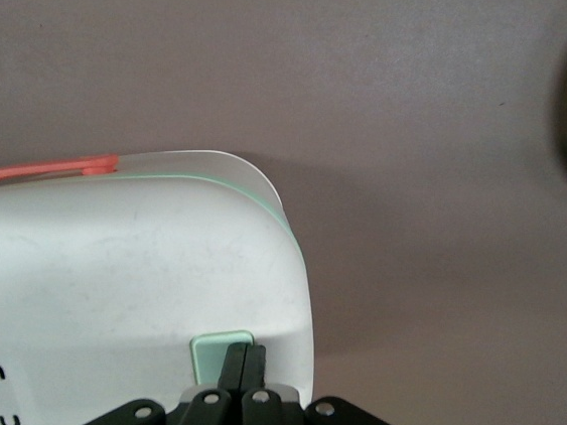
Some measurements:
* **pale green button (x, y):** 215,352
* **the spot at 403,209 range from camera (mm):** 335
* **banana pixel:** can't see any banana
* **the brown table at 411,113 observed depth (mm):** 315
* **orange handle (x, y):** 35,169
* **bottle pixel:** no bottle in this image
